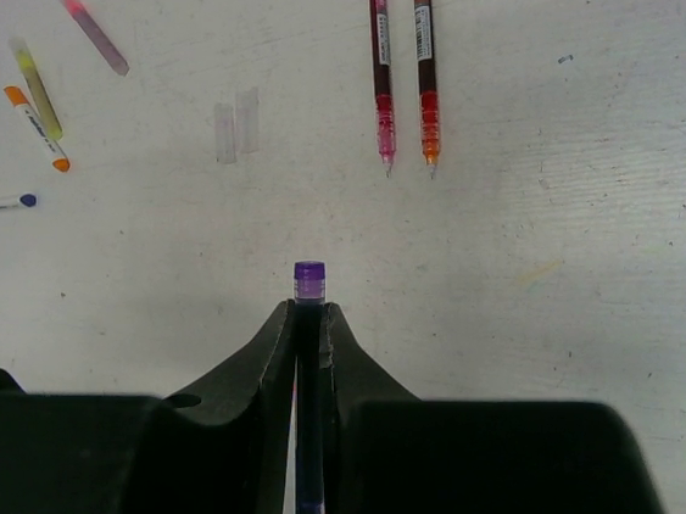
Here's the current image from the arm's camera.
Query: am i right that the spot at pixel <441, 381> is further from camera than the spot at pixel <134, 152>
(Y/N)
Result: N
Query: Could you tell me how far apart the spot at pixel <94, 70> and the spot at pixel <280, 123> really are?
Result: Roughly 21.4 centimeters.
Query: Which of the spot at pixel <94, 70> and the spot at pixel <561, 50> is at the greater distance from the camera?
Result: The spot at pixel <94, 70> is further.
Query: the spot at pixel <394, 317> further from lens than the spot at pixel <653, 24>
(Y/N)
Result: Y
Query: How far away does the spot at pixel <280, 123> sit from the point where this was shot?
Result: Close to 32.3 centimeters.
